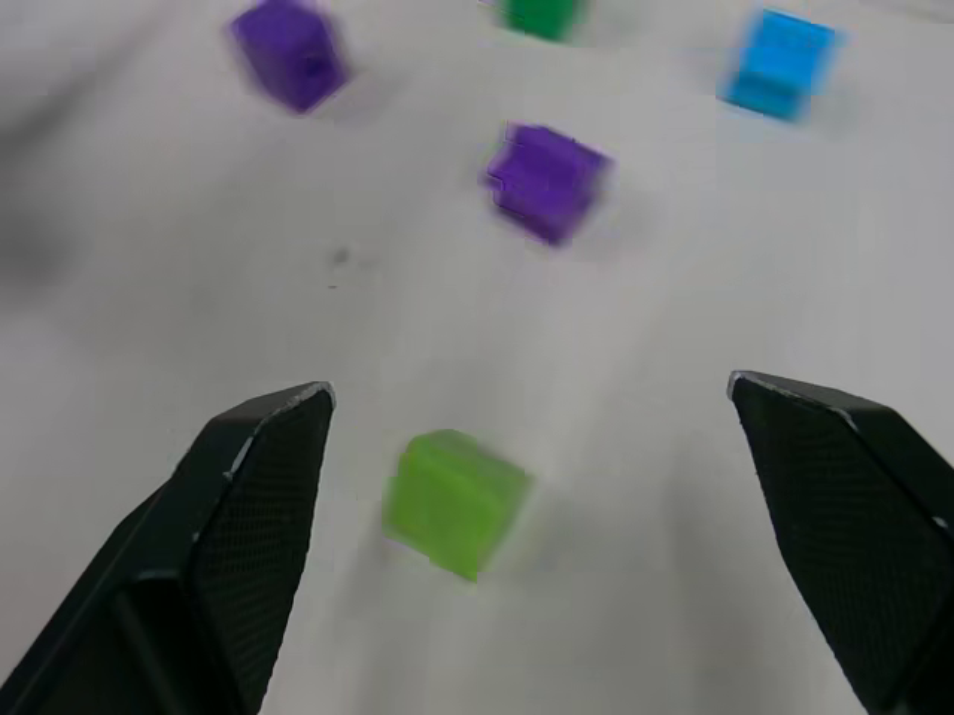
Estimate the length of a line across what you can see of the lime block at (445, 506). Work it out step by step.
Actual span ~ 3.2 cm
Endpoints: (419, 551), (482, 447)
Span in the image = sqrt((482 - 419)**2 + (551 - 447)**2) = 122 px
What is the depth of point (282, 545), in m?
0.08
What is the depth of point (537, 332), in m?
0.18
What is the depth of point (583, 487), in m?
0.15
